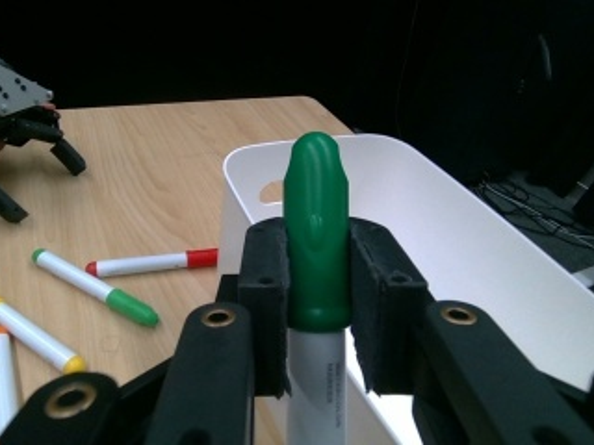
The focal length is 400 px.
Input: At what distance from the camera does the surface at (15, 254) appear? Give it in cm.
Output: That's 36.0 cm.
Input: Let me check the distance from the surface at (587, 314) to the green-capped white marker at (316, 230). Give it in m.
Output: Just about 0.251 m.
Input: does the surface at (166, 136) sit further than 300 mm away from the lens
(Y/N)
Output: Y
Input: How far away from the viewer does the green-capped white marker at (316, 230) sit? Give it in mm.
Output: 96 mm, roughly.
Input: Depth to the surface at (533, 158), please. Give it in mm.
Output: Around 2072 mm.
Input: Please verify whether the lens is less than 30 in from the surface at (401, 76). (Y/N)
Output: N
